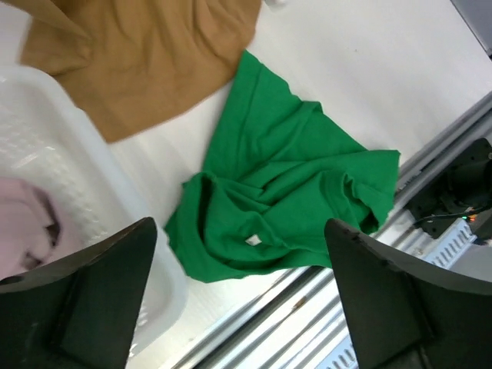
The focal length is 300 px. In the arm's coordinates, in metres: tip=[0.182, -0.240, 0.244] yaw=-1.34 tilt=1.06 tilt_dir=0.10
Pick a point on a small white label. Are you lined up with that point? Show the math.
Small white label: at (254, 240)
Spot straight below the gripper: (204, 234)
Error right in the image: about 0.064 m
Error up in the image: about -0.005 m
Image right, in the arm's axes = (cos(yaw), sin(yaw)) = (cos(-1.34), sin(-1.34)) = (0.229, -0.973)
Image up, in the arm's axes = (-sin(yaw), cos(yaw)) = (0.973, 0.229)
Move = error right * image right + error up * image up = 0.064 * (0.229, -0.973) + (-0.005) * (0.973, 0.229) = (0.010, -0.063) m
New position = tip + move = (0.182, -0.240) + (0.010, -0.063) = (0.192, -0.303) m
Distance to move = sqrt(0.010^2 + (-0.063)^2) = 0.064 m
Lined up (within 0.02 m)? 0.064 >= 0.02, so no
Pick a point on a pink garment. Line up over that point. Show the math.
Pink garment: at (38, 234)
Spot straight below the gripper: (204, 234)
Error right in the image: about -0.150 m
Error up in the image: about -0.004 m
Image right, in the arm's axes = (cos(yaw), sin(yaw)) = (cos(-1.34), sin(-1.34)) = (0.229, -0.973)
Image up, in the arm's axes = (-sin(yaw), cos(yaw)) = (0.973, 0.229)
Move = error right * image right + error up * image up = -0.150 * (0.229, -0.973) + (-0.004) * (0.973, 0.229) = (-0.038, 0.145) m
New position = tip + move = (0.182, -0.240) + (-0.038, 0.145) = (0.144, -0.095) m
Distance to move = sqrt((-0.038)^2 + 0.145^2) = 0.150 m
Lined up before moving (within 0.02 m)? 0.150 >= 0.02, so no
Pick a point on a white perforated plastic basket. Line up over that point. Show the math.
White perforated plastic basket: at (51, 146)
Spot straight below the gripper: (204, 234)
Error right in the image: about -0.174 m
Error up in the image: about 0.097 m
Image right, in the arm's axes = (cos(yaw), sin(yaw)) = (cos(-1.34), sin(-1.34)) = (0.229, -0.973)
Image up, in the arm's axes = (-sin(yaw), cos(yaw)) = (0.973, 0.229)
Move = error right * image right + error up * image up = -0.174 * (0.229, -0.973) + 0.097 * (0.973, 0.229) = (0.055, 0.192) m
New position = tip + move = (0.182, -0.240) + (0.055, 0.192) = (0.237, -0.048) m
Distance to move = sqrt(0.055^2 + 0.192^2) = 0.200 m
Lined up before moving (within 0.02 m)? 0.200 >= 0.02, so no
